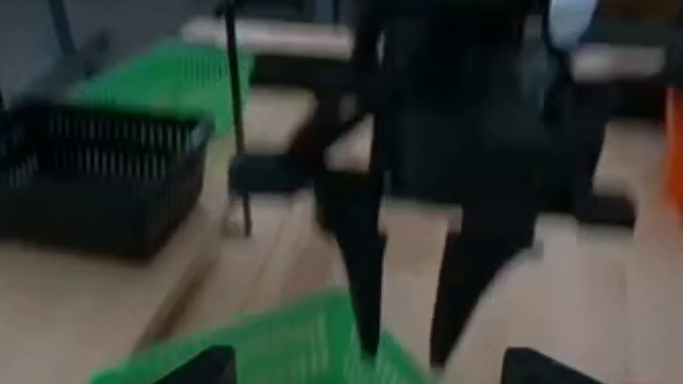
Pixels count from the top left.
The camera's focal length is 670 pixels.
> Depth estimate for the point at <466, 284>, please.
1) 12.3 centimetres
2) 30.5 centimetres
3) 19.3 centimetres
2
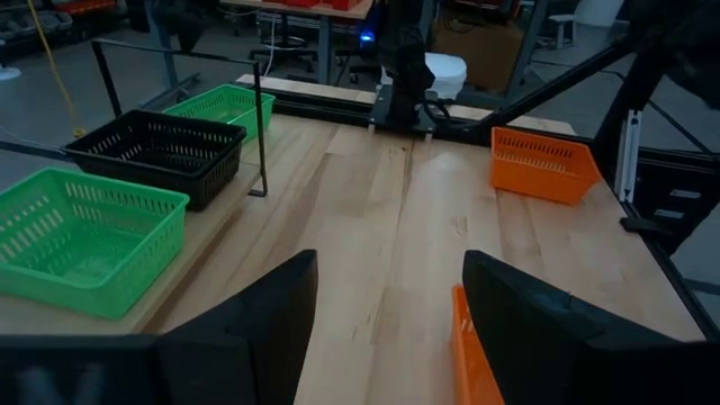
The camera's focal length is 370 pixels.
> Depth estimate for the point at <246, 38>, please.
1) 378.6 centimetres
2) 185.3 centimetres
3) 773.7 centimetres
1
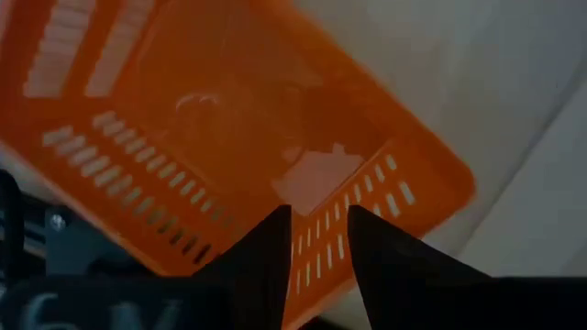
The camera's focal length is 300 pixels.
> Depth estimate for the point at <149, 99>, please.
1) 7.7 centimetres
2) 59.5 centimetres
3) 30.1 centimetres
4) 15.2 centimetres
4
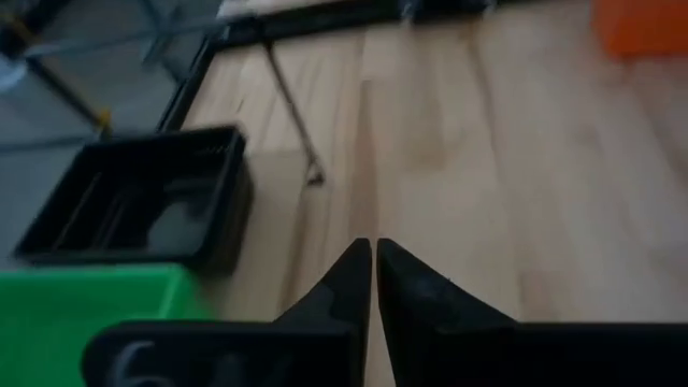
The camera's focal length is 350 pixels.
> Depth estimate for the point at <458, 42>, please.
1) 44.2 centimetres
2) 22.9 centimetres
1
